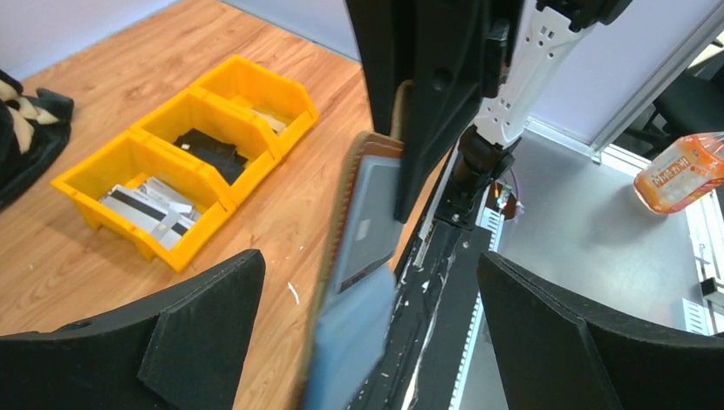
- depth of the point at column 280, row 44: 85.2 centimetres
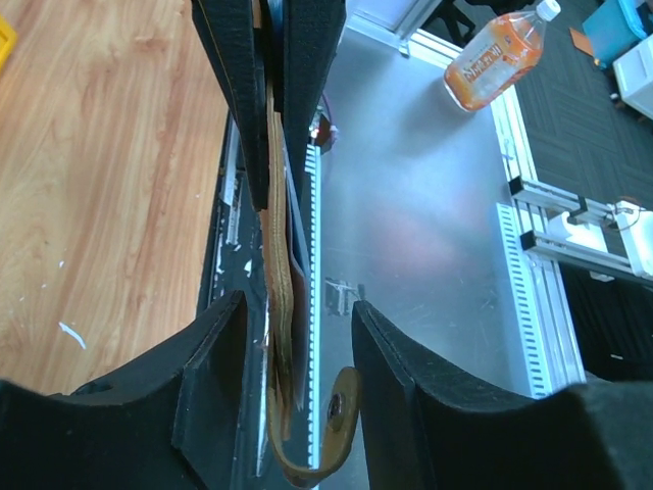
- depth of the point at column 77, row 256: 42.1 centimetres
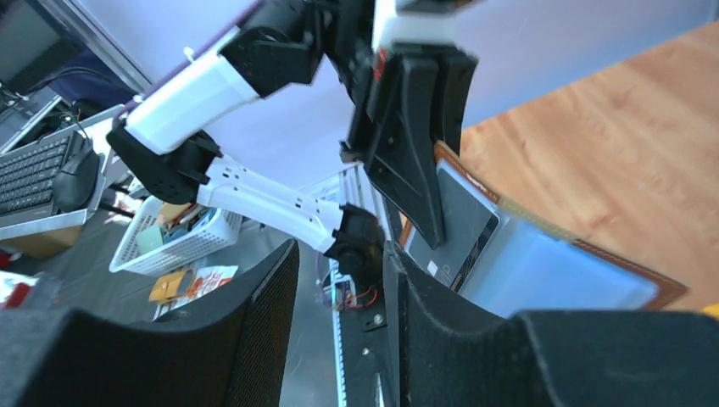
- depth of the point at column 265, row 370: 9.1 centimetres
